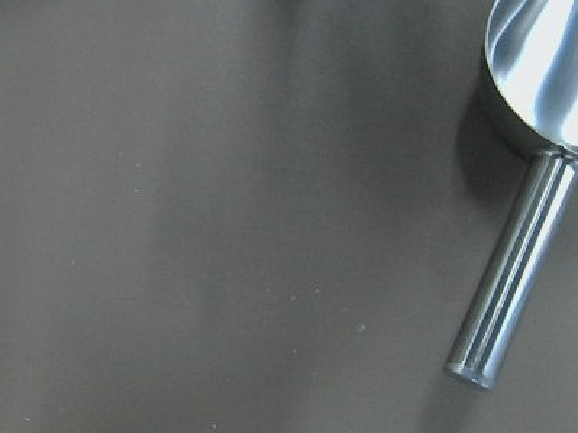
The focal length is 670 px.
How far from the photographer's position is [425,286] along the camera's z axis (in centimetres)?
30.2

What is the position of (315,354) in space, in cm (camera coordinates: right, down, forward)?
(1.2, 6.2, 29.9)

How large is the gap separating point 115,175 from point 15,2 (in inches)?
3.98

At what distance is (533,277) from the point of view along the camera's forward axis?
25.4cm

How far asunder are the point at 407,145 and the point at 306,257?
69mm

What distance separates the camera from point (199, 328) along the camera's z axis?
11.84 inches

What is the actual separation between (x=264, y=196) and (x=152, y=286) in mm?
66

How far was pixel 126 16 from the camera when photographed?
1.053 ft

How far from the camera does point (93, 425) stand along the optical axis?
296 mm

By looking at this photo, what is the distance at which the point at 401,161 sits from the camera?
310 millimetres

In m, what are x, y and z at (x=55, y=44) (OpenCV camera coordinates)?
(-0.113, -0.083, 0.320)

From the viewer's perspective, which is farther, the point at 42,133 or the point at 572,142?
the point at 42,133

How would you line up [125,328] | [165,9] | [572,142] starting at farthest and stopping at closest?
[165,9], [125,328], [572,142]

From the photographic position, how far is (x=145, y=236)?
0.307 metres

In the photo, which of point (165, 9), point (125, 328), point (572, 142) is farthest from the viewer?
point (165, 9)

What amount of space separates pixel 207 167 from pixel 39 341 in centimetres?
11.1

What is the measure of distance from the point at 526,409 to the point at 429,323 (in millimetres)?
54

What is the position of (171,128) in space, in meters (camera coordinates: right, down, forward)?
(-0.055, -0.042, 0.313)

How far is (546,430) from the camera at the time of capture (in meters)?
0.293

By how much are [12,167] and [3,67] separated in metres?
0.050

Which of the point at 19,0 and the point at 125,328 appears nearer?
the point at 125,328

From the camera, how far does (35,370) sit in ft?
0.981

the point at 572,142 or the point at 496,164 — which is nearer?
the point at 572,142
